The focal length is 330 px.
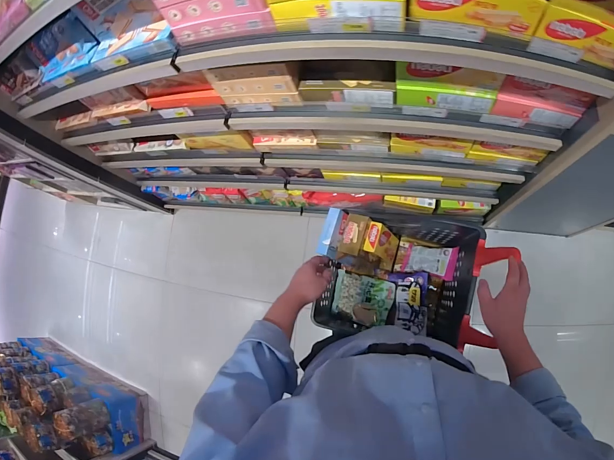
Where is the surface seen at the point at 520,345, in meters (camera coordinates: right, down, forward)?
(0.323, 0.188, 0.415)

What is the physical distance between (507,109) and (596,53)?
253 mm

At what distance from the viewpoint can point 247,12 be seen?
428 mm

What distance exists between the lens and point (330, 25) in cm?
42.9

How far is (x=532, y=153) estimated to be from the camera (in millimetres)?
684

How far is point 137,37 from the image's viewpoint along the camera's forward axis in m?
0.521

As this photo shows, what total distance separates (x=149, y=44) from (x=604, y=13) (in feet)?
2.512

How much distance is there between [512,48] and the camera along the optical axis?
0.369 meters

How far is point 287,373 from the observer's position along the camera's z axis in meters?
0.478

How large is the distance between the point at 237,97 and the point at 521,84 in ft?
1.989

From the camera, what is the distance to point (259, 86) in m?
0.654

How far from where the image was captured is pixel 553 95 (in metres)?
0.473

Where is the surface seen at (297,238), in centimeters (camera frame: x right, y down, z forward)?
(-4.0, 3.7, 146.9)

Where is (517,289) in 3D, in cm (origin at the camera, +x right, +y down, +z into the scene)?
(35.8, 10.8, 48.1)

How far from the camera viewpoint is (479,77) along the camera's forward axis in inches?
19.80
